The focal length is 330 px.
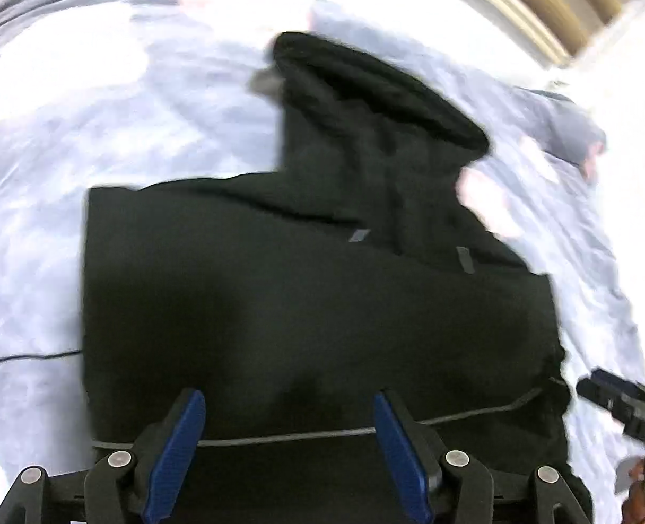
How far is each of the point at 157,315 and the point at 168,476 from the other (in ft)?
0.36

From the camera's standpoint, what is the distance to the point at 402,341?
0.739 feet

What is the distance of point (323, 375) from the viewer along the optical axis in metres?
0.19

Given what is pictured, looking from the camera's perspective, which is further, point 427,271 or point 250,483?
point 427,271

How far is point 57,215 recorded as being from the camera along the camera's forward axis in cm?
16.5

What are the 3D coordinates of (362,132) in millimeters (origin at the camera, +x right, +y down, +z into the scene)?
(38, -122, 290)

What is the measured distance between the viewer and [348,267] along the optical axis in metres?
0.23

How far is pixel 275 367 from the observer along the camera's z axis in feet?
0.57

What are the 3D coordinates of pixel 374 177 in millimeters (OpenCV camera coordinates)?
(45, -73, 272)

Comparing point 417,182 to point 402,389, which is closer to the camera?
point 402,389

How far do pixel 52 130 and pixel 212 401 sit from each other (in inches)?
9.79

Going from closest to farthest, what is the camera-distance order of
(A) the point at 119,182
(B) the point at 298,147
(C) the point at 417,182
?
(A) the point at 119,182 → (B) the point at 298,147 → (C) the point at 417,182

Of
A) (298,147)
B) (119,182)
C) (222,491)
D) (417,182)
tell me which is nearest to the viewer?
(222,491)

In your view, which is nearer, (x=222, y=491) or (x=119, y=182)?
(x=222, y=491)

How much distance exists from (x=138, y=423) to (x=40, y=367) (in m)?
0.07

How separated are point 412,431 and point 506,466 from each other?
0.24 meters

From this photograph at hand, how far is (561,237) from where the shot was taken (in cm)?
50.7

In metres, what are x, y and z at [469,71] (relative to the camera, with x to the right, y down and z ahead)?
(0.340, -0.442, 0.602)

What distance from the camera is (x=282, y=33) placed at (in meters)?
0.25

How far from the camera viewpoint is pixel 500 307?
0.970 feet

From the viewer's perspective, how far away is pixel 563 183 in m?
0.64

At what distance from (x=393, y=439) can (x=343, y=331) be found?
12.1 centimetres

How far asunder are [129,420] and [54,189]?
0.554ft
